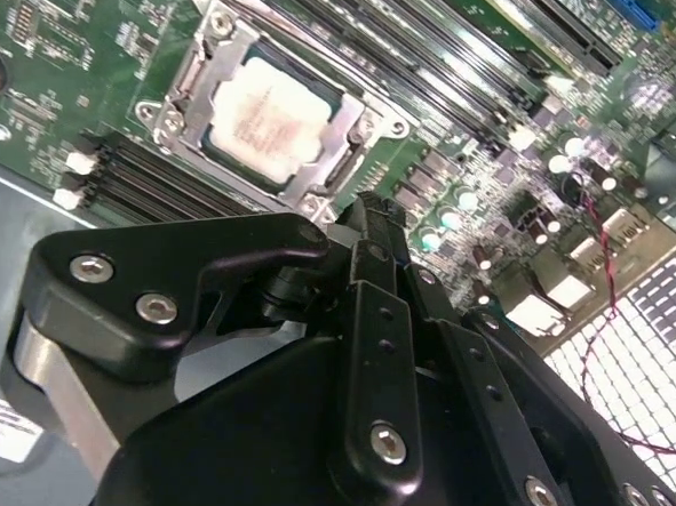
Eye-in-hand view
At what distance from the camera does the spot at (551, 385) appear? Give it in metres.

0.101 metres.

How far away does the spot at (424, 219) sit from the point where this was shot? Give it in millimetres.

It's about 219 millimetres away.

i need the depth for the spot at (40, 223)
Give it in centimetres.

The spot at (40, 223) sits about 20.5 centimetres away.

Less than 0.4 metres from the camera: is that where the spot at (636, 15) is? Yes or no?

Yes

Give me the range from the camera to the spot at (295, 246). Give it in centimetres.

Roughly 10.4 centimetres.

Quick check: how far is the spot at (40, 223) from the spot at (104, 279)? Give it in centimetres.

It comes to 16.8 centimetres.

